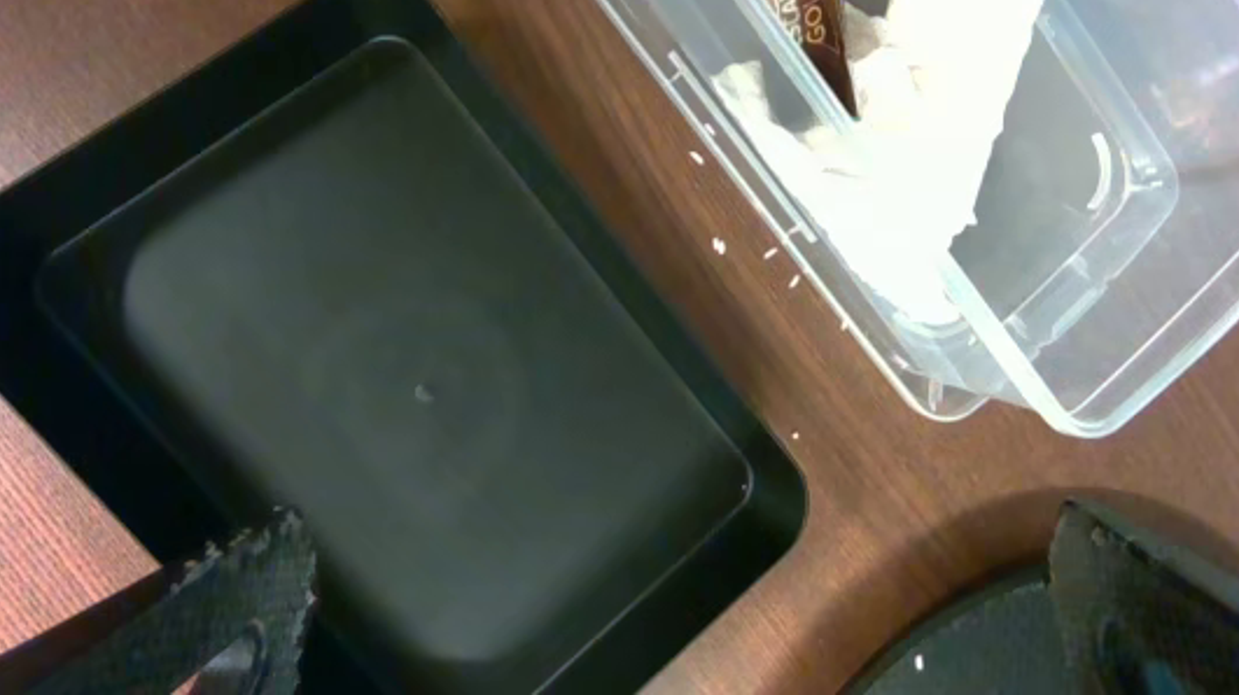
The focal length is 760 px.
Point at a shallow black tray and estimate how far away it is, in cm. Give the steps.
Location: (299, 302)
Edge pixels: (166, 558), (593, 218)
Size in the image = √((593 - 166)² + (558 - 218)²) = 546 px
Actual size ≈ 19.4 cm
Depth = focal length × actual size / size in the image = 760 × 19.4 / 546 = 27.0 cm
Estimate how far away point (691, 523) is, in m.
0.330
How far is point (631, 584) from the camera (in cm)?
32.3
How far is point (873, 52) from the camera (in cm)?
31.7
